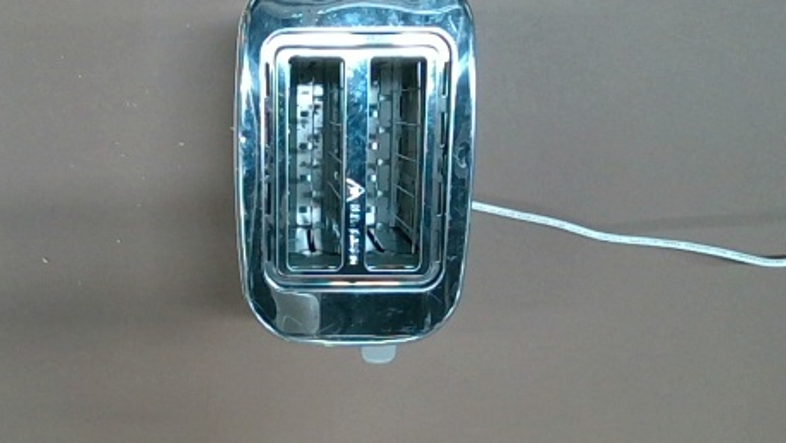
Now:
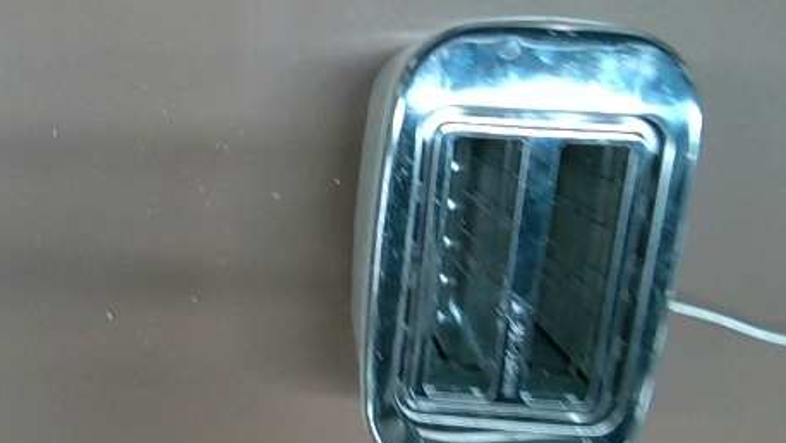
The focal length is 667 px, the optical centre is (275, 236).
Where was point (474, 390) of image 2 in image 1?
[329, 266]
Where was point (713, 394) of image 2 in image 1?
[563, 290]
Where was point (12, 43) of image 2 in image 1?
out of view
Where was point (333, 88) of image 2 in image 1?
[222, 48]
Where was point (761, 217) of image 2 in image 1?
[584, 136]
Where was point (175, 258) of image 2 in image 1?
[99, 205]
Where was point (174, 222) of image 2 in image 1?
[95, 173]
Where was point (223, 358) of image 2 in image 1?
[147, 291]
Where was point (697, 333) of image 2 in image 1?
[545, 239]
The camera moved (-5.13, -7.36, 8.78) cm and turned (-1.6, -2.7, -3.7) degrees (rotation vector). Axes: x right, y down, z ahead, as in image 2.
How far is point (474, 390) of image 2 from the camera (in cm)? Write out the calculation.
In image 1: (329, 266)
Lens distortion: small
Without the rotation = (329, 266) rotated by (1.6, 2.7, 3.7) degrees = (359, 252)
Shift in y = 252 − 390 = -138 px
Pixels from centre = 252 − 236 = 16 px
Depth = (focal length × move down − pixels from centre × move ahead) / shift = (667 × (-7.36) − 16 × 8.78) / (-138) = (-4909.12 − 140.48) / (-138) = -5049.6 / (-138) = 36.6 cm
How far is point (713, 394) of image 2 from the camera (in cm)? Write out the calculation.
In image 1: (563, 290)
Lens distortion: small
Without the rotation = (563, 290) rotated by (1.6, 2.7, 3.7) degrees = (597, 292)
Shift in x = 597 − 713 = -116 px
Pixels from centre = 597 − 275 = 322 px
Depth = (focal length × move right − pixels from centre × move ahead) / shift = (667 × (-5.13) − 322 × 8.78) / (-116) = (-3421.71 − 2827.16) / (-116) = -6248.87 / (-116) = 53.9 cm
